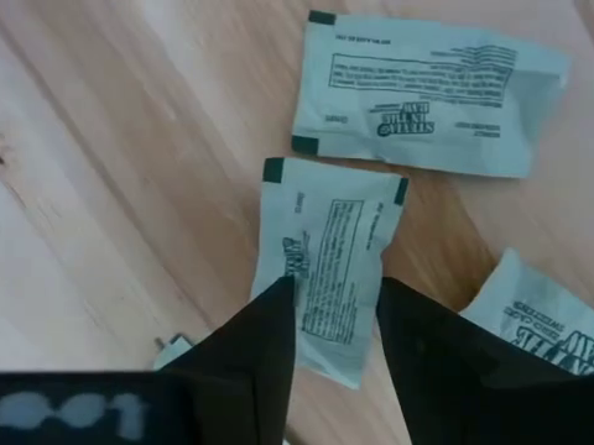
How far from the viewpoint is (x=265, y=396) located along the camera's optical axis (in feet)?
0.203

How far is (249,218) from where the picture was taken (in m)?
0.104

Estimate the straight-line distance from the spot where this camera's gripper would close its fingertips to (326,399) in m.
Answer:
0.030

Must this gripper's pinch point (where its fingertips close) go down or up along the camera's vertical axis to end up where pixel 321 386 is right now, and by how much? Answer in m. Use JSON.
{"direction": "down", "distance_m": 0.025}

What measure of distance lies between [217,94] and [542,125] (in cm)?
7.7

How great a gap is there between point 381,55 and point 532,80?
1.35 inches

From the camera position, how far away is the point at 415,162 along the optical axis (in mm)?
93

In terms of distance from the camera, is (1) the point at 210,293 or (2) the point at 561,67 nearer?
(2) the point at 561,67

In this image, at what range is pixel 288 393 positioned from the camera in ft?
0.291

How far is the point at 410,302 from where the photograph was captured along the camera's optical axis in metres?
0.087

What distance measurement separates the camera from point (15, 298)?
0.379 ft

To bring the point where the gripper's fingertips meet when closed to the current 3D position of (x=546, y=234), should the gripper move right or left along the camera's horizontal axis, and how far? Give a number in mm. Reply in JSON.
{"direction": "right", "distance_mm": 48}

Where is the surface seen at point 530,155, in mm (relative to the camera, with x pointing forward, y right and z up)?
(91, 54, 16)

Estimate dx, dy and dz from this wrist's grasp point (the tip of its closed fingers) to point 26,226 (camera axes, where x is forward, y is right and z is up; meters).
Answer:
(0.002, -0.087, 0.019)

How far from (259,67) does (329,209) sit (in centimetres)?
3.8

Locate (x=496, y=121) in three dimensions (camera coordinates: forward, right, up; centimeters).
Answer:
(9.0, 4.6, 2.3)

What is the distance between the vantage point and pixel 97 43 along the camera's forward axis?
0.100m

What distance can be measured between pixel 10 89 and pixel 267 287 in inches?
3.31

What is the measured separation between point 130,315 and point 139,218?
0.028 metres

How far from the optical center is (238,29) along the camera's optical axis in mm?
95

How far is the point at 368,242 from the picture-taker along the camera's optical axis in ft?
0.320

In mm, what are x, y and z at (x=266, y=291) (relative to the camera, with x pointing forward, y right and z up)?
(96, -7, -16)

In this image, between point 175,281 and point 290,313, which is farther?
point 175,281
